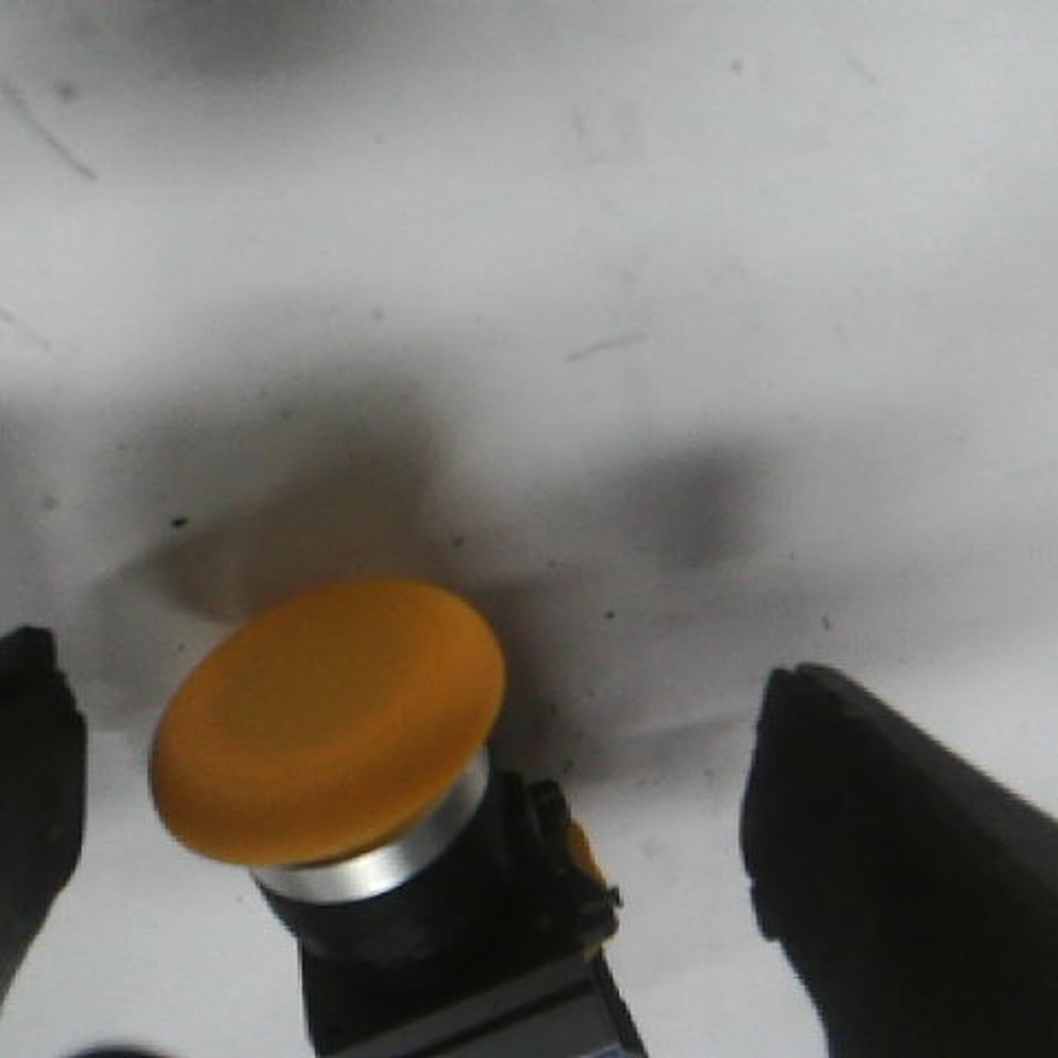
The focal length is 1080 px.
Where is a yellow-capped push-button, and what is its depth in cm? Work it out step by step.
Position in the image: (336, 717)
Endpoints: (170, 830), (484, 621)
Apparent size = √((484 - 170)² + (830 - 621)²) = 377 px
Real size ≈ 3.8 cm
Depth = focal length · real size / apparent size = 1080 · 3.8 / 377 = 10.9 cm
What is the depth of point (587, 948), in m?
0.122
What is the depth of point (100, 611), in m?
0.127
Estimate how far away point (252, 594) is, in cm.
13.0
